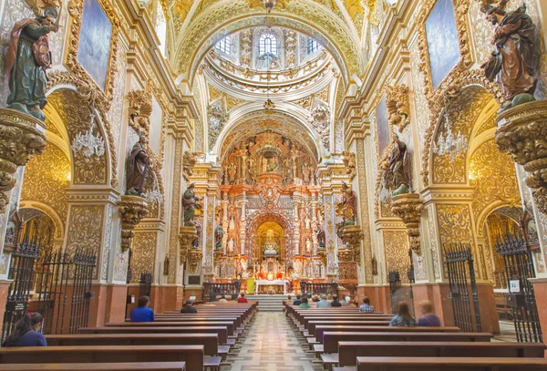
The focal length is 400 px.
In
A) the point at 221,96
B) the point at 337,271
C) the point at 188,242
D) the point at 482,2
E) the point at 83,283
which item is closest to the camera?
the point at 482,2

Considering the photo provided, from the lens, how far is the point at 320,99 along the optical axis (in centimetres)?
2378

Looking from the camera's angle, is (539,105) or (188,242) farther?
(188,242)

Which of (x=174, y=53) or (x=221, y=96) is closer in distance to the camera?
(x=174, y=53)

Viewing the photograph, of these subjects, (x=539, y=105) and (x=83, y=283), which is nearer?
(x=539, y=105)

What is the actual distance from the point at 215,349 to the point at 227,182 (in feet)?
83.1

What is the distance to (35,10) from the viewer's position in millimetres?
5445

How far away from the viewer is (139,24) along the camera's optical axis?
9781 mm

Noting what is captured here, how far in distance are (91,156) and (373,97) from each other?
8307mm

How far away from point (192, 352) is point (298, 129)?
23.0 meters

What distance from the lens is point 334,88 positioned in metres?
22.7

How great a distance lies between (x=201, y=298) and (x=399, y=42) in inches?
550

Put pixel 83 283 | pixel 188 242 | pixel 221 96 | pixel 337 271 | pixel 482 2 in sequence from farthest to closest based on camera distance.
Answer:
pixel 221 96, pixel 337 271, pixel 188 242, pixel 83 283, pixel 482 2

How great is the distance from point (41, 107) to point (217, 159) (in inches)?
728

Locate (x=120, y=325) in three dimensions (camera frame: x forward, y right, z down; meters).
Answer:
(6.34, -2.45, 2.25)

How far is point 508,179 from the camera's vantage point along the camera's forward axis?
10180mm

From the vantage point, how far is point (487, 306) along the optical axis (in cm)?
749

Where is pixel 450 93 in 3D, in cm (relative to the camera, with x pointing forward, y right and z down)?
(710, 318, -165)

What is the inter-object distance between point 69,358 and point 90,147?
17.5 feet

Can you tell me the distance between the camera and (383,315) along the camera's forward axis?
8641 mm

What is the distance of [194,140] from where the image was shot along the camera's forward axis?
864 inches

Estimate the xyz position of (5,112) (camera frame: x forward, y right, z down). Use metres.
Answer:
(4.53, -3.08, -0.84)

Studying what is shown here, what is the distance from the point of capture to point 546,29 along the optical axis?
4.55 m
